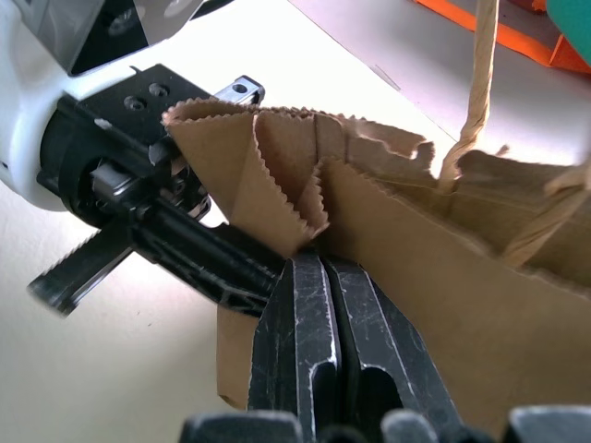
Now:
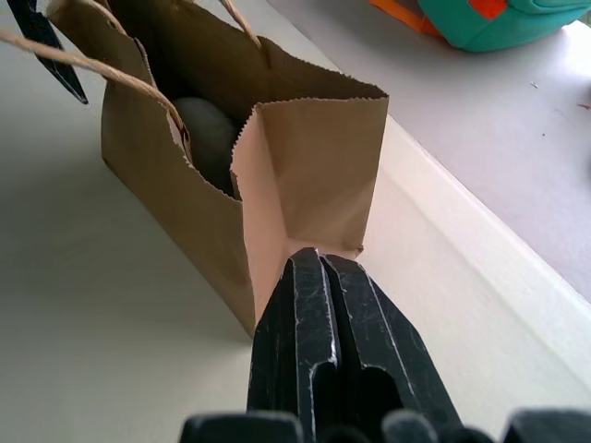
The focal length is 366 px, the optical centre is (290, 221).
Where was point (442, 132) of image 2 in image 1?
out of view
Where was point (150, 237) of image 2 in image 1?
out of view
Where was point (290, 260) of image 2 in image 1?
on the gripper
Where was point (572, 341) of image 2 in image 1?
out of view
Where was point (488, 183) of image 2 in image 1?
out of view
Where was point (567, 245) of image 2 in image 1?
out of view
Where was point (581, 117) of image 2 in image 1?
out of view
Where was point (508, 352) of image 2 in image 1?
out of view
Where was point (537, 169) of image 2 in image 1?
out of view
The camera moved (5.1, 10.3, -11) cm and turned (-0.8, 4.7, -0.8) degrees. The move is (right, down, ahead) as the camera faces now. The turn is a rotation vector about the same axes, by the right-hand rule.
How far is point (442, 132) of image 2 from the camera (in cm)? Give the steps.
In image 1: out of view, so can't triangulate
Depth ≈ 35.1 cm
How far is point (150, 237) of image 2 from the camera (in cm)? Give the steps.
In image 1: out of view, so can't triangulate
Depth ≈ 26.3 cm
